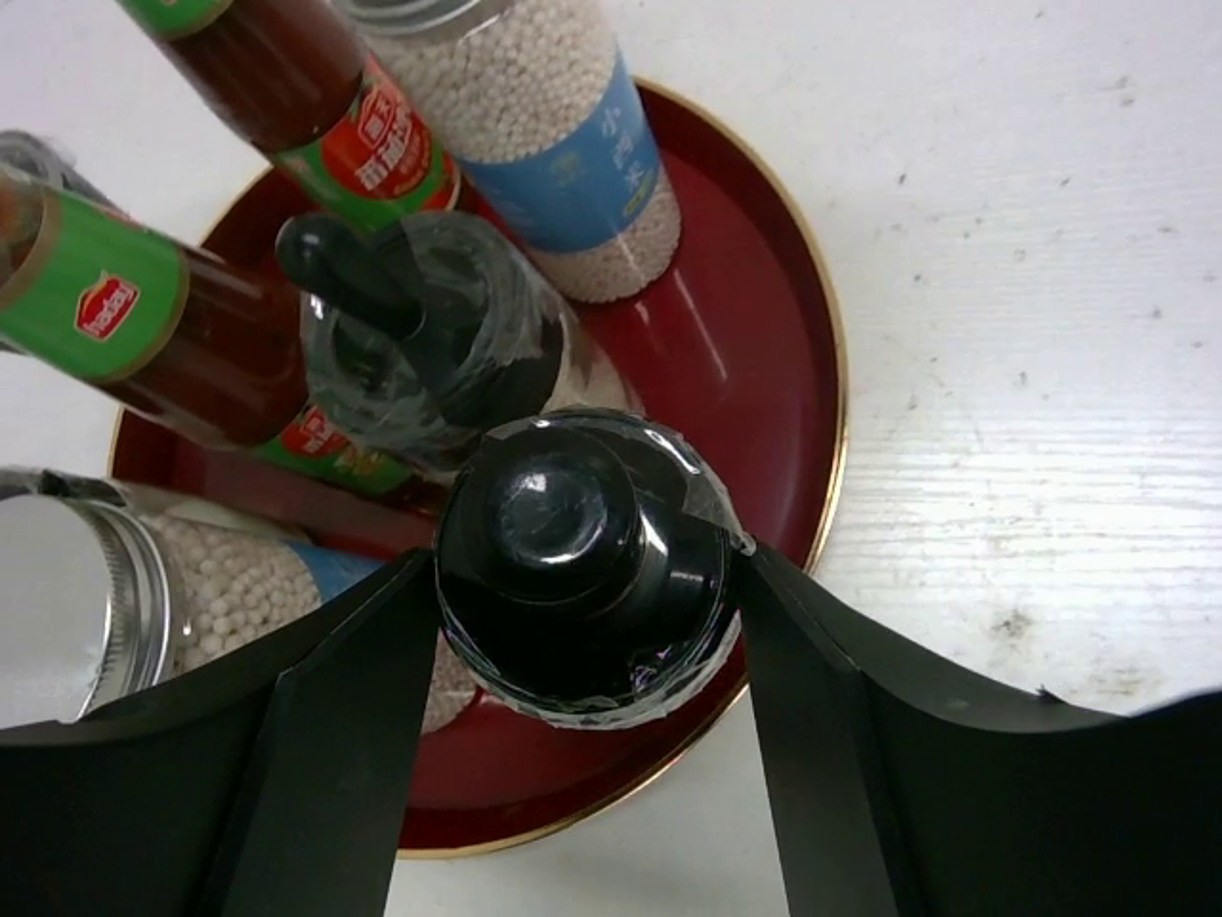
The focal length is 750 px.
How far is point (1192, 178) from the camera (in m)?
0.24
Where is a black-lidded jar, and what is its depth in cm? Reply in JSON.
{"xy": [592, 535], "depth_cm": 10.7}
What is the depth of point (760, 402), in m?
0.26
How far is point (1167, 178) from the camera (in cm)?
24.6
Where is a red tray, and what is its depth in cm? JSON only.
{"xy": [732, 354], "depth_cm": 27.2}
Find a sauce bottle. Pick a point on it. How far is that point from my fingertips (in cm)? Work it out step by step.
Where the fingertips would meet: at (589, 562), depth ≈ 14.9 cm
Sauce bottle: at (184, 335), depth ≈ 18.3 cm
Forward = object depth − fingertip depth = 18.3 − 14.9 = 3.4 cm
Right of the fingertips ≈ -10.1 cm
Down from the fingertips ≈ -5.1 cm
Total distance = √(forward² + right² + down²) = √(3.4² + (-10.1)² + (-5.1)²) = 11.8 cm
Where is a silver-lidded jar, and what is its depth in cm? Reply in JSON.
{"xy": [86, 597], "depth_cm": 13.9}
